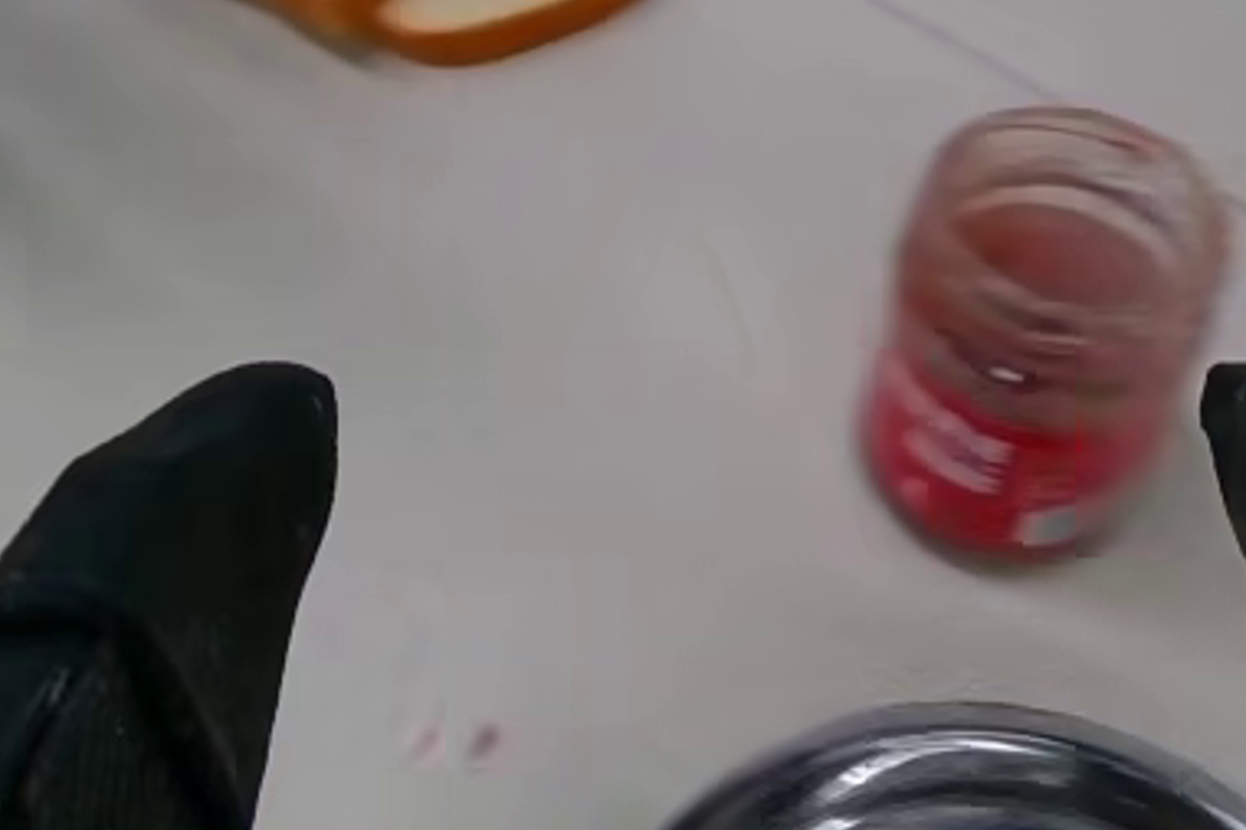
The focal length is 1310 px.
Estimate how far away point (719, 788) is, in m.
0.21
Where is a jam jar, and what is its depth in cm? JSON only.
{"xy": [1024, 441], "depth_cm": 23.1}
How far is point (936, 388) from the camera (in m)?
0.24
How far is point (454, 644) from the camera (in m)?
0.25
